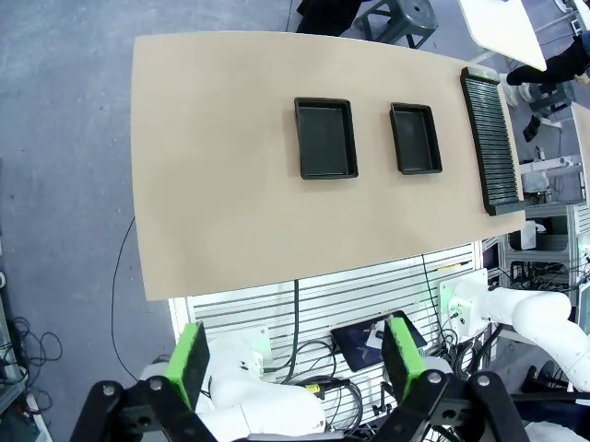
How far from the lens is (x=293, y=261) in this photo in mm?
727

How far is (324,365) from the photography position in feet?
2.94

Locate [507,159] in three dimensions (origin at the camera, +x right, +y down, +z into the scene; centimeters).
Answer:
(70.8, -22.0, 94.1)

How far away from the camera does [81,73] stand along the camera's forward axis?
1308 mm

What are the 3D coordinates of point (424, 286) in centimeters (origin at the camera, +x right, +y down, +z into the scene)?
(41.3, 19.7, 100.2)

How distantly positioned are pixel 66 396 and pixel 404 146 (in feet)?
6.21

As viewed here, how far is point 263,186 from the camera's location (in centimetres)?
70.8

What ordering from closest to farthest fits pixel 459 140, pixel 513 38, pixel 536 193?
pixel 459 140
pixel 513 38
pixel 536 193

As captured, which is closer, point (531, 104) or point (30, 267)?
point (30, 267)

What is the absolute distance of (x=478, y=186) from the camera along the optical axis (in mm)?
917

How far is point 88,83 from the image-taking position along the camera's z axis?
1.32 m

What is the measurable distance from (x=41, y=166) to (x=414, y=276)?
5.538 ft

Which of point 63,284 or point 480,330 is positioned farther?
point 63,284

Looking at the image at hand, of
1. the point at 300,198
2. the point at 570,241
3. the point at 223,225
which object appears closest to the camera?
the point at 223,225

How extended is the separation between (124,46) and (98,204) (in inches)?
32.64

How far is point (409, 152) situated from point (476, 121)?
0.984ft

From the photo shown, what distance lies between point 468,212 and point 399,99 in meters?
0.39

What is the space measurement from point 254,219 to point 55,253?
1.22 metres

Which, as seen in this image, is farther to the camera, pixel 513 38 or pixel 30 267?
pixel 30 267

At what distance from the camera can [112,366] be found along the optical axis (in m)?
1.36

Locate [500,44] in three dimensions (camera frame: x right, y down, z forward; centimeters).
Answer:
(82.3, -73.0, 101.5)

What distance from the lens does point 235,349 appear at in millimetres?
756

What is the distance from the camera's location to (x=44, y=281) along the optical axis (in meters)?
1.26
